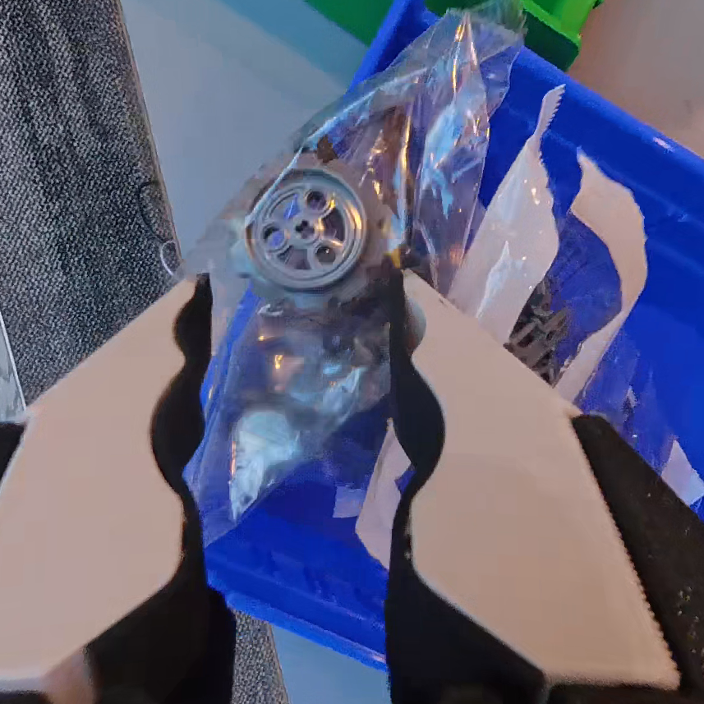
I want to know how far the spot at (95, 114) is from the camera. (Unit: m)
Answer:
Approximately 0.912 m
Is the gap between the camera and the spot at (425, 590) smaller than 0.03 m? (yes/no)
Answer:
No
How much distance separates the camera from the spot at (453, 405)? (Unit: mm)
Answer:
Approximately 100 mm
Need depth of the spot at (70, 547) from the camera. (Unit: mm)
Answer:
Approximately 73 mm
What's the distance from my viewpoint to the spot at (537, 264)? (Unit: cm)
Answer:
Approximately 16.5 cm
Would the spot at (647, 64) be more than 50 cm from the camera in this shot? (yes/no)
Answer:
No
